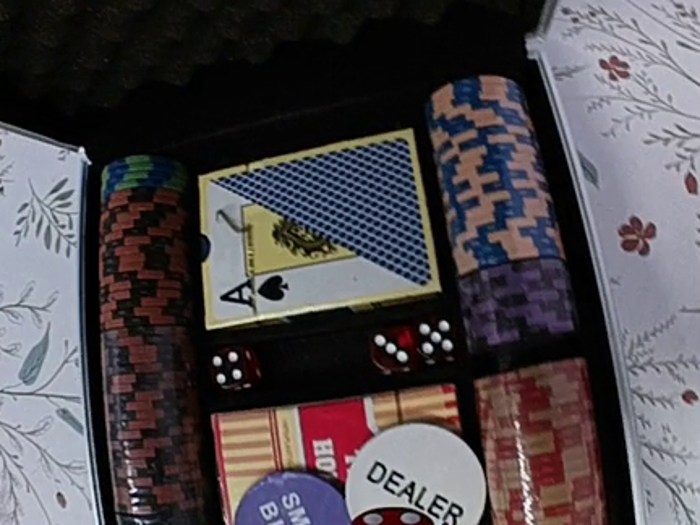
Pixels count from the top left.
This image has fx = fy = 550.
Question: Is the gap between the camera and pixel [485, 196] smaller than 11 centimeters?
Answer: No

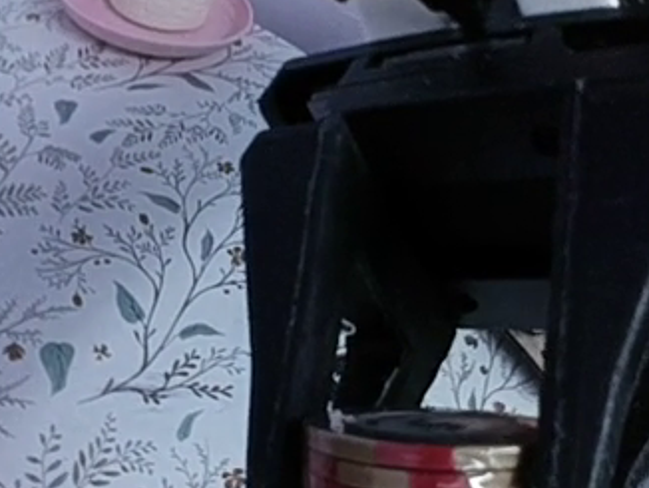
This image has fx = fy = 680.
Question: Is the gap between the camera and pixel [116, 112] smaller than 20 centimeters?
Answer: No

